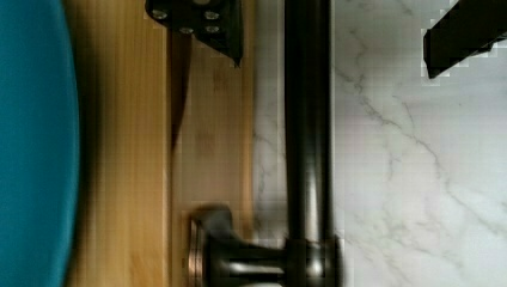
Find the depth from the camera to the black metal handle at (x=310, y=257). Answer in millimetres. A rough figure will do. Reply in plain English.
Close to 157mm.
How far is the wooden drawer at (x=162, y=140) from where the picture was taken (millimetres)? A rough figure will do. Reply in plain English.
It's 134mm away.
